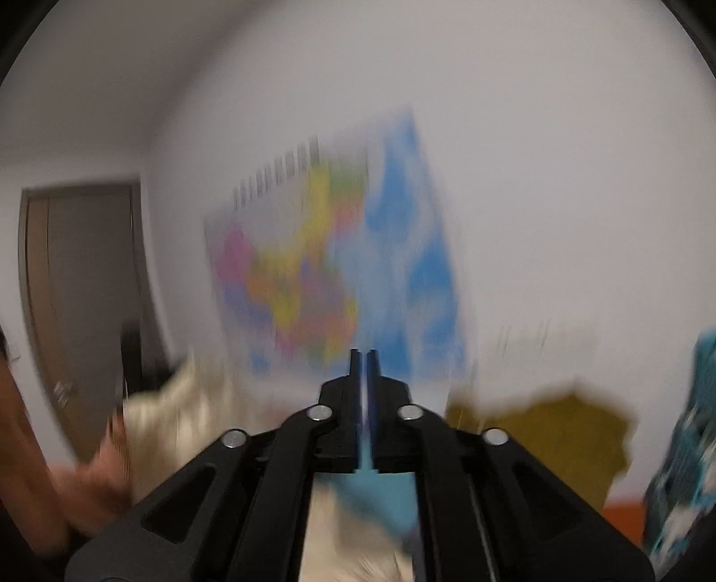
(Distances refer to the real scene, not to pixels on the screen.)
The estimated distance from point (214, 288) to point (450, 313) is 87.3 cm.
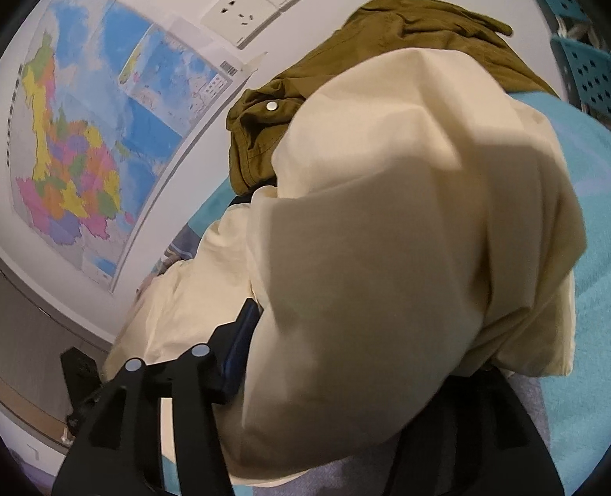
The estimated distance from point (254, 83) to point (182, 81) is 12.6 cm.
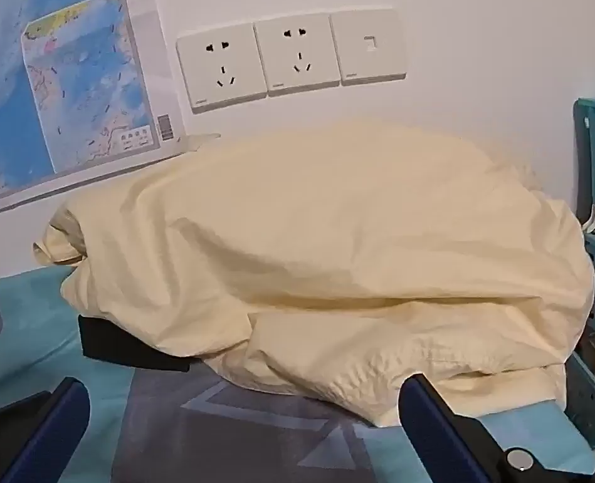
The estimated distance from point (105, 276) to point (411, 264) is 21.8 cm.
